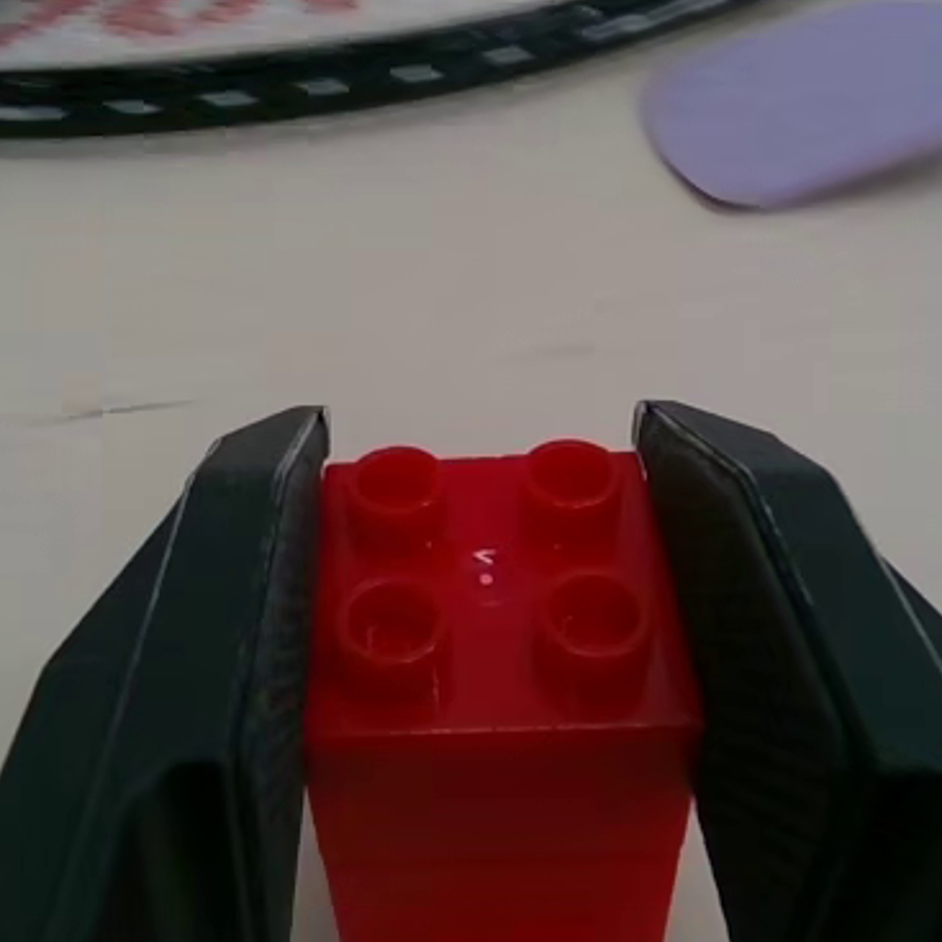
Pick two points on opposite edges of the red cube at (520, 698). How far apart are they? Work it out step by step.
Real size: about 2.9 cm
Edge pixels: (310, 704), (698, 693)
Apparent size = sqrt((698 - 310)^2 + (704 - 693)^2) = 388 px
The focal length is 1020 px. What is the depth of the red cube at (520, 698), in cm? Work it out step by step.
Depth = focal length * real size / apparent size = 1020 * 2.9 / 388 = 7.6 cm
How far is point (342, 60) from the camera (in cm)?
30.4
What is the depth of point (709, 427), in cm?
8.5
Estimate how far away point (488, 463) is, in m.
0.093
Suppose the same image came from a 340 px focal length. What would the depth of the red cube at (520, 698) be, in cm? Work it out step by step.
Depth = focal length * real size / apparent size = 340 * 2.9 / 388 = 2.5 cm
